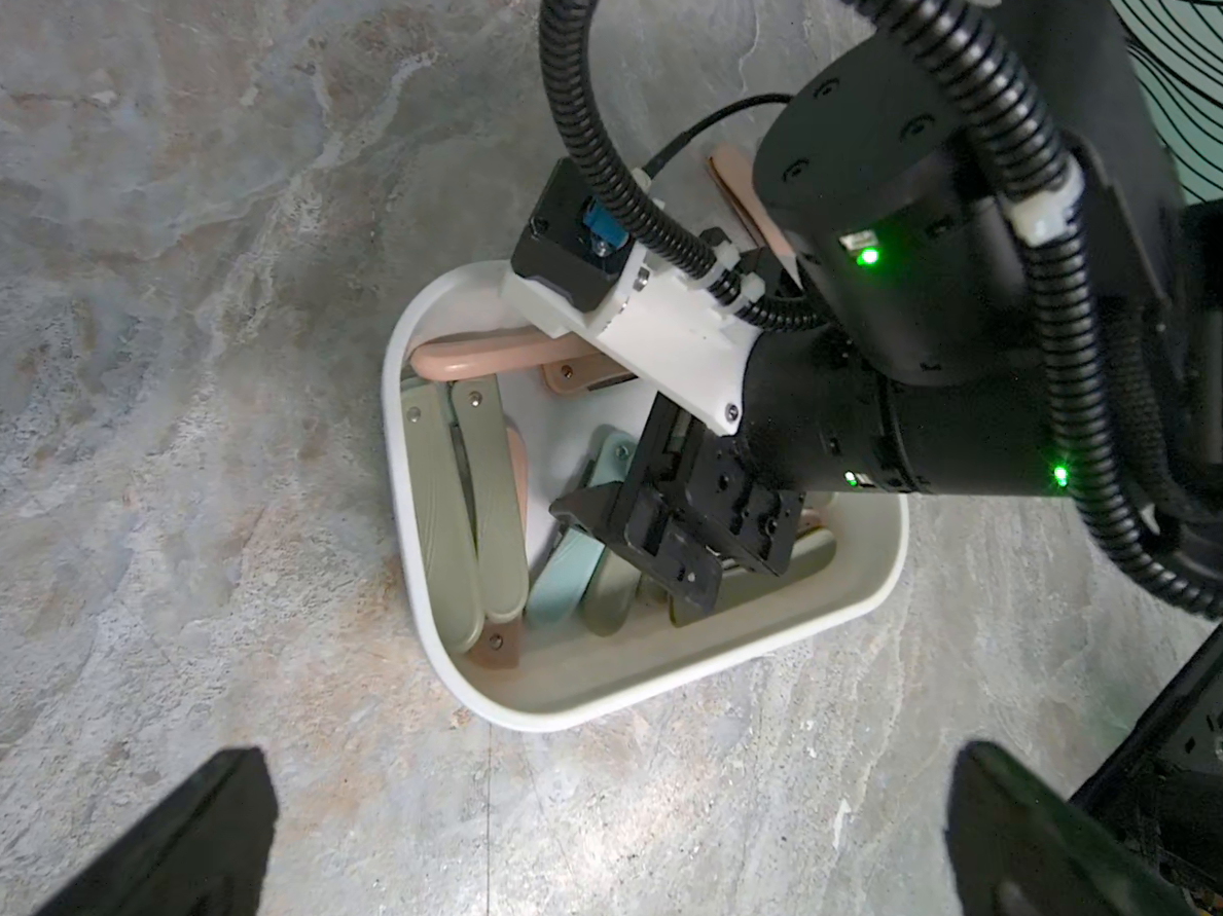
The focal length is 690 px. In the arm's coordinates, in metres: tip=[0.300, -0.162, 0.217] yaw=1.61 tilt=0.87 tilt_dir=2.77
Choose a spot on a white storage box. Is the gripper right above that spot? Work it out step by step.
White storage box: at (577, 676)
Where the gripper would land: (374, 674)
Offset right in the image ≈ 0.076 m
Offset up in the image ≈ -0.001 m
Image right, in the arm's axes = (cos(yaw), sin(yaw)) = (cos(1.61), sin(1.61)) = (-0.039, 0.999)
Image up, in the arm's axes = (-sin(yaw), cos(yaw)) = (-0.999, -0.039)
Move = offset right × image right + offset up × image up = 0.076 × (-0.039, 0.999) + (-0.001) × (-0.999, -0.039) = (-0.002, 0.076) m
Target = tip + move = (0.300, -0.162) + (-0.002, 0.076) = (0.298, -0.086) m
Length of the move = √((-0.002)² + 0.076²) = 0.076 m
Lined up (within 0.02 m)? 0.076 ≥ 0.02, so no
